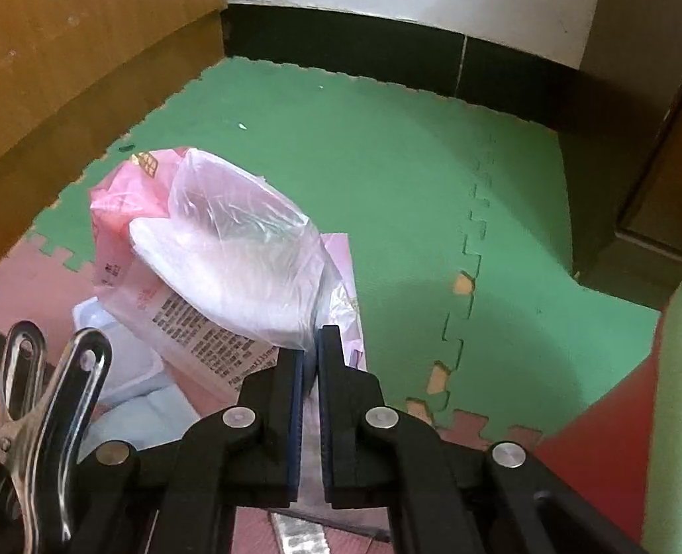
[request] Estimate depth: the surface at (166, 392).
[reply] ~33.7 cm
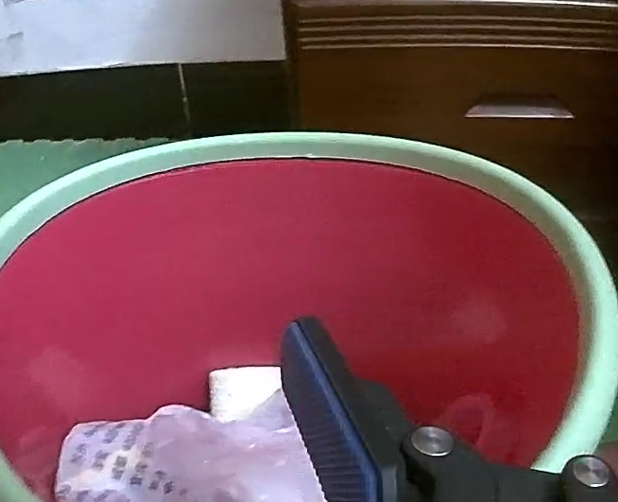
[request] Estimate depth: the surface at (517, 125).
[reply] ~47.5 cm
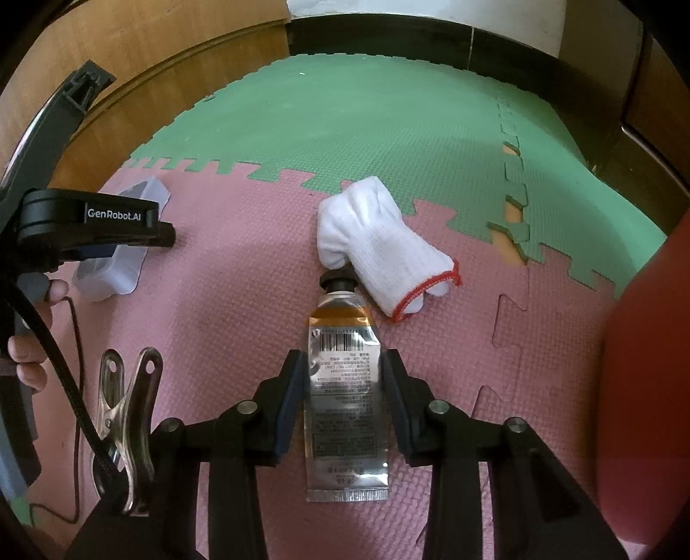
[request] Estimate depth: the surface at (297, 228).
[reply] ~17.7 cm
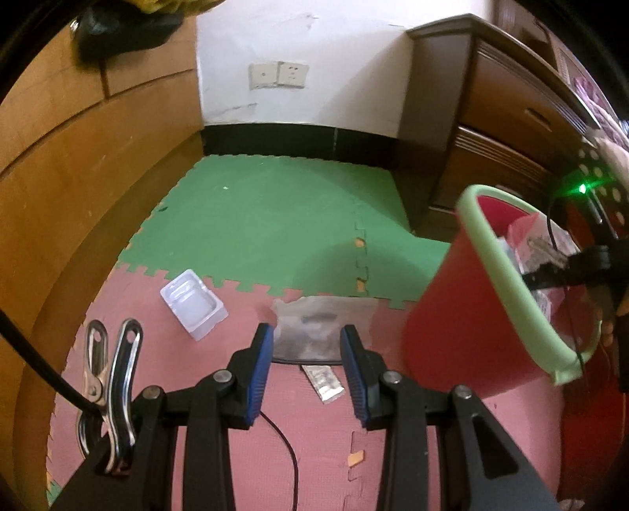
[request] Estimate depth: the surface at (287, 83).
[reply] ~58.6 cm
